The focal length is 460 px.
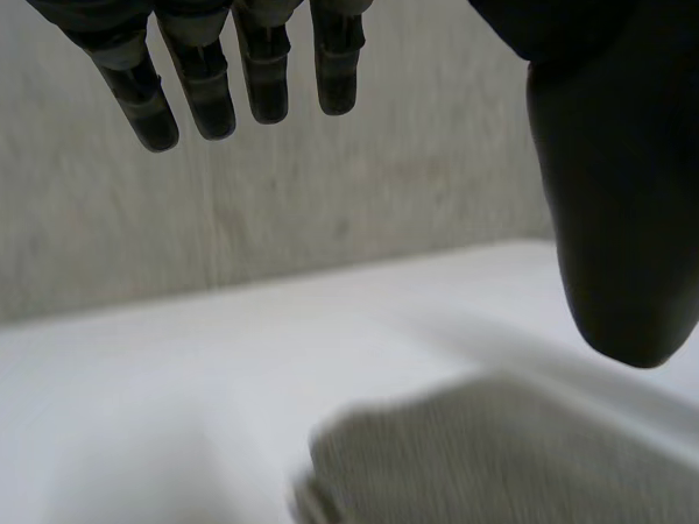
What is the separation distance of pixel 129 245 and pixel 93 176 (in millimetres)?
96

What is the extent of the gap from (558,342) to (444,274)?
266mm

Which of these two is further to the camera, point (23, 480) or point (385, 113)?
point (385, 113)

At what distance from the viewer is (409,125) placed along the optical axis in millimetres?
769

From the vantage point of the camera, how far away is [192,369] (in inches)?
17.33

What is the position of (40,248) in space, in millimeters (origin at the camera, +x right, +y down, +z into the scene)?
(-378, -16, 559)

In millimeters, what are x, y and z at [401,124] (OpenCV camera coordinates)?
(86, -229, 761)

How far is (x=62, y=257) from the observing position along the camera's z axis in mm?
572

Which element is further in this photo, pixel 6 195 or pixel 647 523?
pixel 6 195

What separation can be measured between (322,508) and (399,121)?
62.6cm

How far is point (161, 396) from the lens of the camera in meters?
0.391

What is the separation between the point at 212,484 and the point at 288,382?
0.132 metres

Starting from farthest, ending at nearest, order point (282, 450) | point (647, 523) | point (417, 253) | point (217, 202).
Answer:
point (417, 253) > point (217, 202) > point (282, 450) > point (647, 523)

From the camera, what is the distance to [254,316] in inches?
22.65

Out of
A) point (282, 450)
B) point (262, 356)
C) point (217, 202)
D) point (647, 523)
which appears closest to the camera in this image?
point (647, 523)

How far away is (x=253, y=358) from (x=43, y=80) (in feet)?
1.315

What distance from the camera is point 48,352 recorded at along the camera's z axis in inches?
19.06

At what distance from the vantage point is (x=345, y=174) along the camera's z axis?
733 mm

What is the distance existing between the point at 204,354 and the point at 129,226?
0.237 meters

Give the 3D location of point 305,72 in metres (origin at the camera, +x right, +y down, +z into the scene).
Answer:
(-0.063, -0.274, 0.666)

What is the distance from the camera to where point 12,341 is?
0.514m

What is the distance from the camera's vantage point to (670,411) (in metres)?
0.361

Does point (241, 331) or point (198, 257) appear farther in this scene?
point (198, 257)
